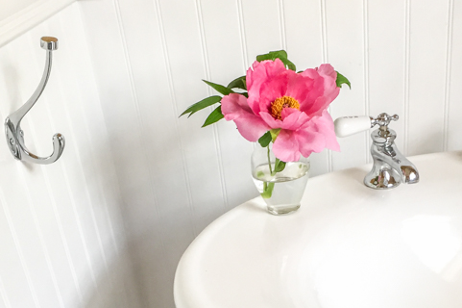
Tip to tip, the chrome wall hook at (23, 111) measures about 13.8 cm.
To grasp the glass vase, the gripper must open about 6.9 cm.
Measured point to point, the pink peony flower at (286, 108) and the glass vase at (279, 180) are 9.8 cm apart.
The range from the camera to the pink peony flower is 107.3 cm.
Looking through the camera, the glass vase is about 113.9 cm away.
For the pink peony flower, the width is 12.2 cm.
